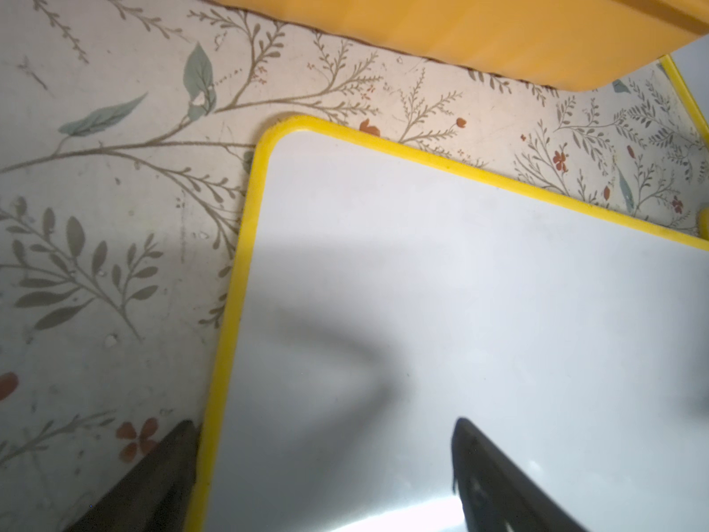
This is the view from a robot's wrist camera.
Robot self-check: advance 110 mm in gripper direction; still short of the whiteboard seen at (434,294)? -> no
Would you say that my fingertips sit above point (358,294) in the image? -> no
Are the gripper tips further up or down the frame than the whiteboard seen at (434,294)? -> down
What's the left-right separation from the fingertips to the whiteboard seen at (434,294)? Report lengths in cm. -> 4.8 cm to the right
